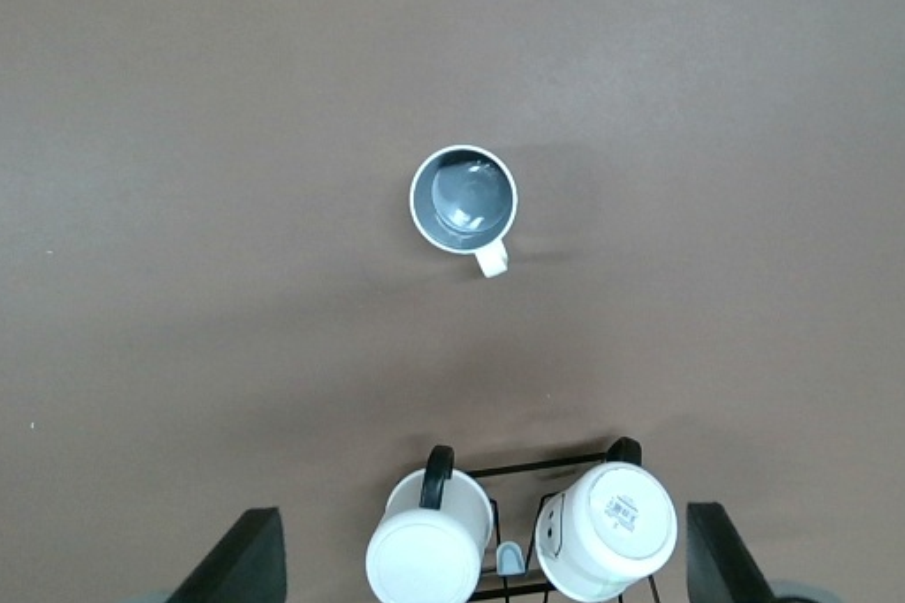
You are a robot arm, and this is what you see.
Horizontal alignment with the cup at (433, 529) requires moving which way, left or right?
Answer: Left, judging by the image.
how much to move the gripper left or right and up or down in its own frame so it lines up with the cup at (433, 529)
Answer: Go 2.3 inches to the left and 6.9 inches down.
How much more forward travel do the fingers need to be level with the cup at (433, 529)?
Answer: 13.0 inches.
